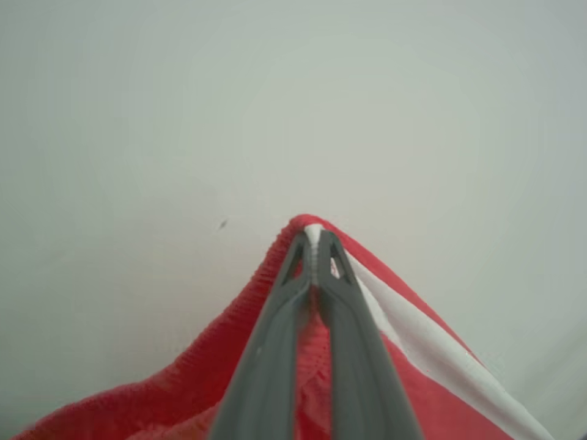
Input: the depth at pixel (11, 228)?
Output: 25.6 centimeters
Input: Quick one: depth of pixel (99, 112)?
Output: 24.5 centimeters
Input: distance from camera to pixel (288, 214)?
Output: 32.0 centimeters
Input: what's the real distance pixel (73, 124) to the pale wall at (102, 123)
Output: 2.1 centimeters
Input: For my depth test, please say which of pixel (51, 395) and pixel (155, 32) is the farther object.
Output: pixel (51, 395)
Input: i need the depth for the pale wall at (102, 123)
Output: 24.8 centimeters
